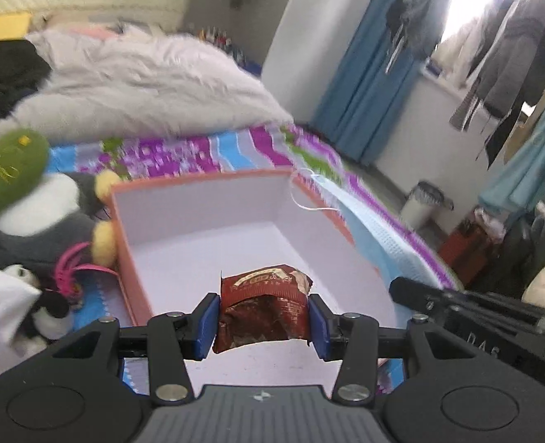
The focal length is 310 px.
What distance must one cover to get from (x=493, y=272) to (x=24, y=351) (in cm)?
177.8

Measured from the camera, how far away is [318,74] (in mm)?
2146

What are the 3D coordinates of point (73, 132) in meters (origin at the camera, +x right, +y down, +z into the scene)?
(-0.388, -0.178, 0.496)

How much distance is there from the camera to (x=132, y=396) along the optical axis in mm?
53

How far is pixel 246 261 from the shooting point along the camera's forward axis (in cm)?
50.0

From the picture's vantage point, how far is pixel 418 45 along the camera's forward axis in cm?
112.0

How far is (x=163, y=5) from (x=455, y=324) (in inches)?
80.28

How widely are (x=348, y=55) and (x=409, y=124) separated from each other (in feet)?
2.34

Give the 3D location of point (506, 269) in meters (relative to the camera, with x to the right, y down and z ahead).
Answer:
(1.175, 0.229, 1.209)

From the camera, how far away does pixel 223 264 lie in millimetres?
480

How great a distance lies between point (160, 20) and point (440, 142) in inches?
81.06

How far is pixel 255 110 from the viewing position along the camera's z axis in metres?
0.89

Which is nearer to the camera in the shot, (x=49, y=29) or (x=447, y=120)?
(x=49, y=29)

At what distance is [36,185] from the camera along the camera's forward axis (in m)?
0.31

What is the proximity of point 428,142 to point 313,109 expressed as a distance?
972 mm

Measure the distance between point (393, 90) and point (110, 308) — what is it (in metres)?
2.23

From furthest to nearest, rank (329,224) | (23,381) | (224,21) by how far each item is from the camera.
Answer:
(224,21)
(329,224)
(23,381)

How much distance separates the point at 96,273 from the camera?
380mm

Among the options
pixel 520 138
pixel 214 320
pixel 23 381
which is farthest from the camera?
pixel 520 138

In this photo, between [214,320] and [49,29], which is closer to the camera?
[214,320]

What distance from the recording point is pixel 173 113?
26.04 inches

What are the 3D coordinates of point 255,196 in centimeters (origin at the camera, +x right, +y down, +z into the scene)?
(-2.9, -4.2, 53.1)

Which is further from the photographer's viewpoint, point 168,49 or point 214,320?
point 168,49
